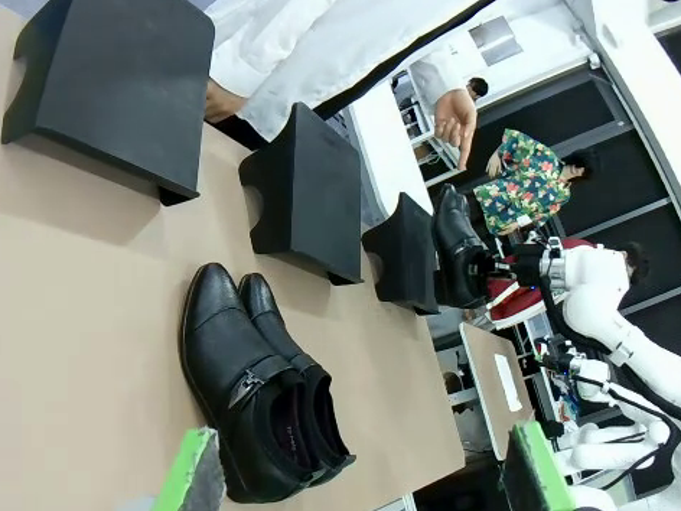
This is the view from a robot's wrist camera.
Identify whichever of point column 618, row 236 and point column 410, row 387 lies farther from the camera.
=> Point column 618, row 236.
Identify whichever of point column 518, row 169 and point column 339, row 81 lies farther from the camera.
=> Point column 518, row 169.
Identify whichever of point column 589, row 136 and point column 26, row 158 lies farther from the camera.
=> Point column 589, row 136.
Guess how far point column 674, row 28 is from the lens. Use centimeters.
=> Roughly 424 cm.
dist point column 618, row 236 to point column 339, row 81? Use centimeters.
=> Roughly 440 cm.
How far apart, point to point, are point column 589, row 136 and point column 410, row 387? Use centimeters.
=> Roughly 473 cm.
